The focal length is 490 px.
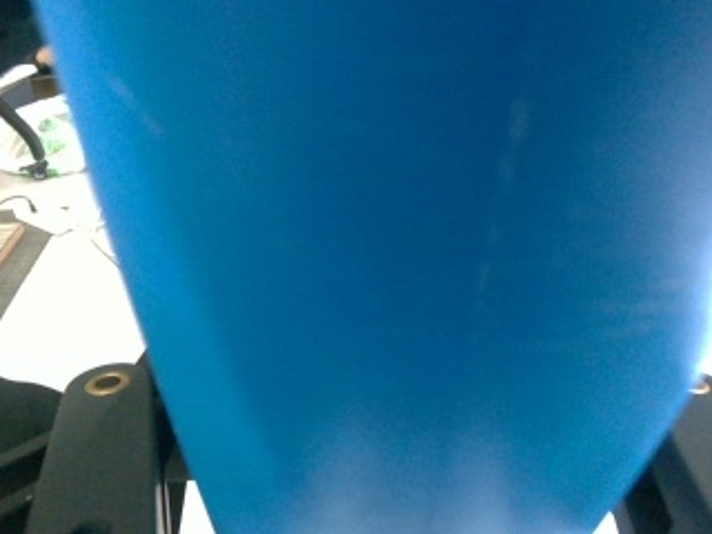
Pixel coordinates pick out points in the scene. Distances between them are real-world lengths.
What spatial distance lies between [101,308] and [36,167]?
5.140ft

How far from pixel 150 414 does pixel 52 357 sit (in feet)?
5.21

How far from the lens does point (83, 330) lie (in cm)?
146.3

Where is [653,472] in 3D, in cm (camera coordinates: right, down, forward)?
(4.2, 2.9, 7.1)

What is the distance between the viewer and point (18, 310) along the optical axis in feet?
5.09

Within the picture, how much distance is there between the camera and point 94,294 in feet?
5.27

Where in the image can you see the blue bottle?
(408, 248)

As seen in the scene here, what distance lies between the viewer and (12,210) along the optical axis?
213.3 centimetres

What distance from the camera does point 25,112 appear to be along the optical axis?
2.68 metres

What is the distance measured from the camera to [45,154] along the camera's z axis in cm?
264.3

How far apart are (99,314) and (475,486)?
1.69m

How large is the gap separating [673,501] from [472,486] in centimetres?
2.5

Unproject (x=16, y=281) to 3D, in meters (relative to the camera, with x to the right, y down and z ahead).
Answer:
(-1.250, 0.053, 1.691)

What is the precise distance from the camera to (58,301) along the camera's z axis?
1585 millimetres

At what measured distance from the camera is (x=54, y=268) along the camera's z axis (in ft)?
5.74
